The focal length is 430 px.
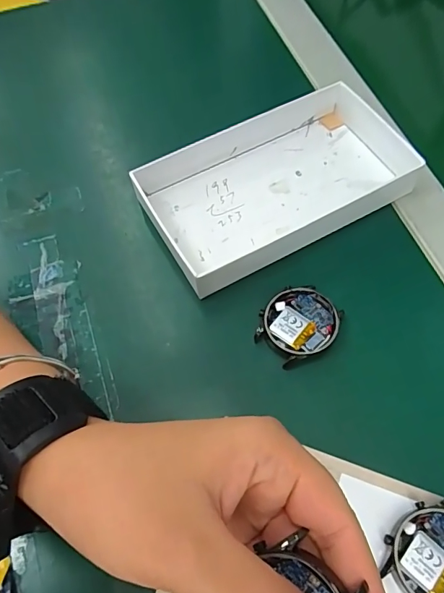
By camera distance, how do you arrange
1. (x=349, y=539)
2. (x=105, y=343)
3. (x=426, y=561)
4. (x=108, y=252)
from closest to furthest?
(x=349, y=539)
(x=426, y=561)
(x=105, y=343)
(x=108, y=252)

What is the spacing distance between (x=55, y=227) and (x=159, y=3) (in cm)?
33.9

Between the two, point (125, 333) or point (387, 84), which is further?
point (387, 84)

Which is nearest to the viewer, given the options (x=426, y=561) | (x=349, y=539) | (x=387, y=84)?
(x=349, y=539)

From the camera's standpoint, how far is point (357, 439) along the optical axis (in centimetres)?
28.1

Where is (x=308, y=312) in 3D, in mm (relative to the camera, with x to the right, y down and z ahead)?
(54, 11, 263)

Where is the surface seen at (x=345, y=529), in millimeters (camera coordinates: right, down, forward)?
(42, 79, 137)

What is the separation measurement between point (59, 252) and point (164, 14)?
36.4cm

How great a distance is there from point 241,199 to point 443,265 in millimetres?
144

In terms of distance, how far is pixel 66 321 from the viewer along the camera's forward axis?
273 mm

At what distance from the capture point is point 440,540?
19.8cm

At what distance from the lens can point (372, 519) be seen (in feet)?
0.68

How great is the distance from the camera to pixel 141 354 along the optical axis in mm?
263

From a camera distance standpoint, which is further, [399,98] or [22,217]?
[399,98]

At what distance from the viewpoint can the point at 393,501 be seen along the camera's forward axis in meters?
0.21

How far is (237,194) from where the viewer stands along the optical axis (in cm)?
31.8

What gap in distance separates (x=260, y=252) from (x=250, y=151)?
10.9 centimetres

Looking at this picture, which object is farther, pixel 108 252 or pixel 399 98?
pixel 399 98

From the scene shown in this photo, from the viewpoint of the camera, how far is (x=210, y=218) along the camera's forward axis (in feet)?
1.01

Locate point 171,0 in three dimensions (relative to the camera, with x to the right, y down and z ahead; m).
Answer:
(-0.054, -0.319, 0.504)

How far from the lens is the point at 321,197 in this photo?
31.7cm

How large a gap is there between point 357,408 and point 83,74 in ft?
1.86
